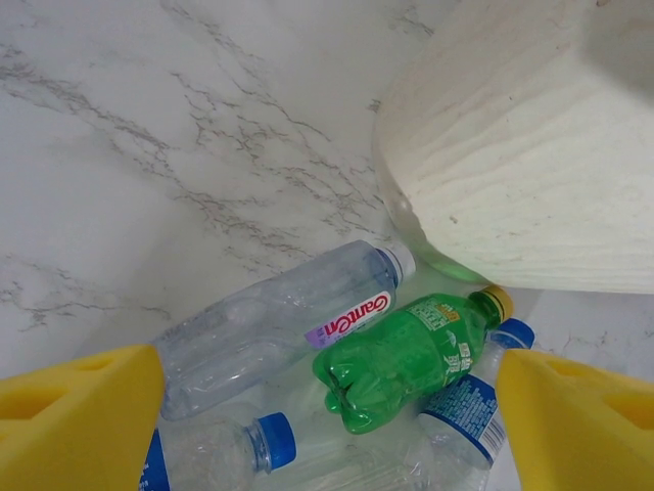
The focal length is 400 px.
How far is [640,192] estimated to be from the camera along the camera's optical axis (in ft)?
0.502

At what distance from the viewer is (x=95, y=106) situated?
255mm

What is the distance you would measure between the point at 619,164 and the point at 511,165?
0.051 m

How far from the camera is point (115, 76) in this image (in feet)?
0.860

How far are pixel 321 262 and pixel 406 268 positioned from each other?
61mm

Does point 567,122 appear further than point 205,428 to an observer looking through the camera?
No

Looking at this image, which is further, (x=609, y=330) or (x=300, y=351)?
(x=609, y=330)

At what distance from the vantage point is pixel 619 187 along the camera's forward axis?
6.24 inches

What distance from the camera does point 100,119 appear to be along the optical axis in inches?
10.06

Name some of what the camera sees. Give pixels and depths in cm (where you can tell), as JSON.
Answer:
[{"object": "green bottle", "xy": [409, 358], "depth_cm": 25.3}, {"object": "clear bottle", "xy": [276, 327]}, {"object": "bin wall", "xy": [531, 153], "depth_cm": 18.5}]

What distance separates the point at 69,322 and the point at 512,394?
242 millimetres

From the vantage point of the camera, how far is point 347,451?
289mm

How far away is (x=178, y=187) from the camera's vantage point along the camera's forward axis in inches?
10.56

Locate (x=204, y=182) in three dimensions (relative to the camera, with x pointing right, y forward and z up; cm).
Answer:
(-8.3, 27.5, 4.2)

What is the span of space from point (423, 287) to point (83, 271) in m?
0.246

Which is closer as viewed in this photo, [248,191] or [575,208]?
[575,208]

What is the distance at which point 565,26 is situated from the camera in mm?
156

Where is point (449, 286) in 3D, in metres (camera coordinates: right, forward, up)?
(0.105, 0.340, -0.037)
